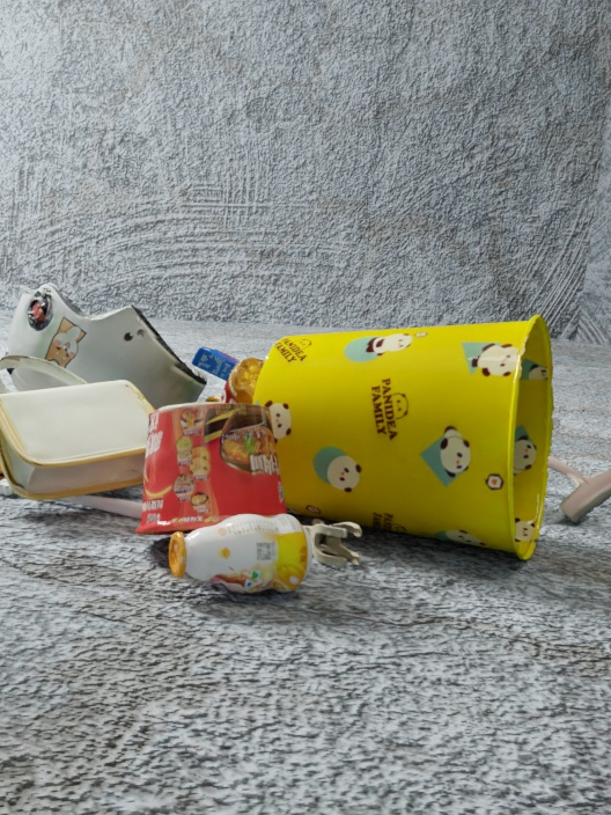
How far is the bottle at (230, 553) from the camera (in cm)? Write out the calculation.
Edge pixels: (167, 553), (309, 553)
Physical size ≈ 11.2 cm
Apparent size = 309 - 167 = 142 px
Focal length ≈ 1060 px
Depth = focal length * physical size / apparent size = 1060 * 11.2 / 142 = 83.6 cm
